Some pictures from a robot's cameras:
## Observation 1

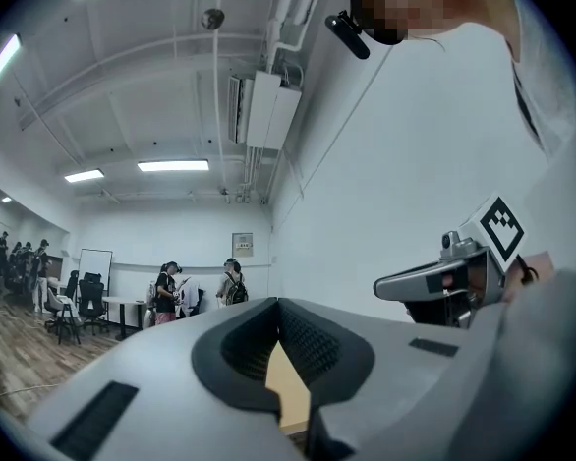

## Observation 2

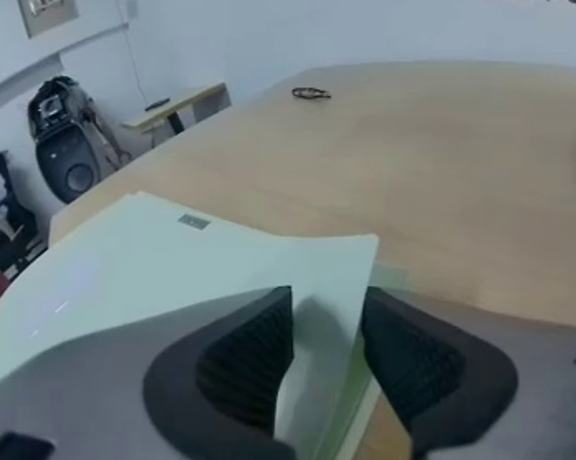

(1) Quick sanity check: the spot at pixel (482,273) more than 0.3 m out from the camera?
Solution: No.
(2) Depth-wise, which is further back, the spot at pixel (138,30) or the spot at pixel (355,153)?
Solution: The spot at pixel (138,30).
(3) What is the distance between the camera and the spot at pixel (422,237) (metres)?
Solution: 0.2 m.
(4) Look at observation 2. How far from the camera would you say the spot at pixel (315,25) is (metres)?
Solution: 0.8 m.
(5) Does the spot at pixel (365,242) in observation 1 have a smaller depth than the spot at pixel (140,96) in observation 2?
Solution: Yes.
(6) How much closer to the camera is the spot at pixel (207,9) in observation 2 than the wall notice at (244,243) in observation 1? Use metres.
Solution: 2.2 m.
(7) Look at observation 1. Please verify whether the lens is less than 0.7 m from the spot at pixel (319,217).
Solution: No.
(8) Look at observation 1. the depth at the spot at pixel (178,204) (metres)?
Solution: 3.1 m.
